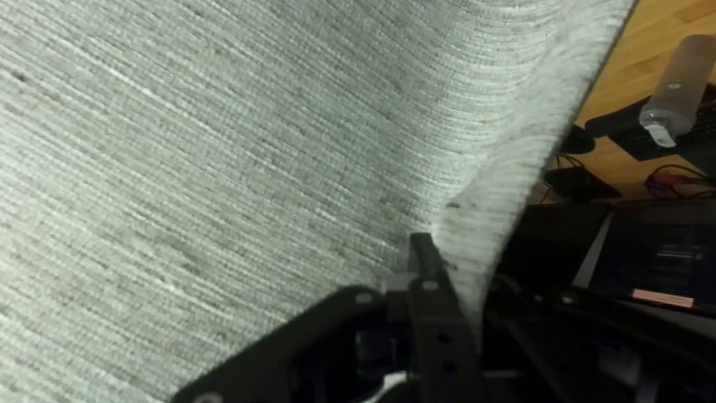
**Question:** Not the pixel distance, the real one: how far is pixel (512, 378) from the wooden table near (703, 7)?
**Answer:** 1156 mm

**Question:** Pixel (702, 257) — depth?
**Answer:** 1232 mm

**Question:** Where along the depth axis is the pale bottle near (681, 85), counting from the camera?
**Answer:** 995 mm

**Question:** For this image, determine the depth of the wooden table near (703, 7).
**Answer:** 960 mm

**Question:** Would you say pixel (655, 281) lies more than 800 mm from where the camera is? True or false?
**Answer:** true

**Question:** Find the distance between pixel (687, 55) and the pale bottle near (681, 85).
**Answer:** 80 mm

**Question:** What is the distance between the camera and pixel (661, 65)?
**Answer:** 1158 mm

